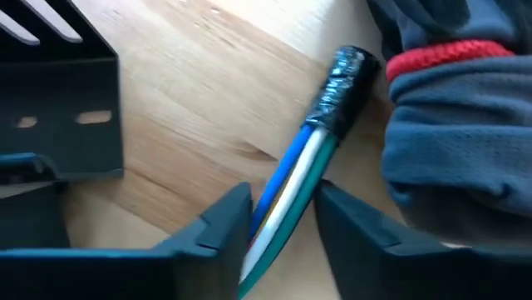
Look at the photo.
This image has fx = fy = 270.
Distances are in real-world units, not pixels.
Please compute the straight-line distance between the spot at pixel (216, 49) and the spot at pixel (266, 112).

1.1 inches

Please report the distance between the lens and the spot at pixel (266, 112).

3.8 inches

What's the distance to the spot at pixel (249, 259) from the camera position?

3.5 inches

In terms of distance from the camera, does the spot at pixel (216, 49) exceed the spot at pixel (505, 259)?

yep

How far away from the viewer does the spot at pixel (333, 256) sit?

3.4 inches

At what distance from the camera does the spot at pixel (236, 54) appear?

3.7 inches

Between the spot at pixel (333, 256) and the spot at pixel (249, 259), how far is it?

1.1 inches

From where this photo was taken, how far away is the spot at pixel (186, 155)?

3.6 inches

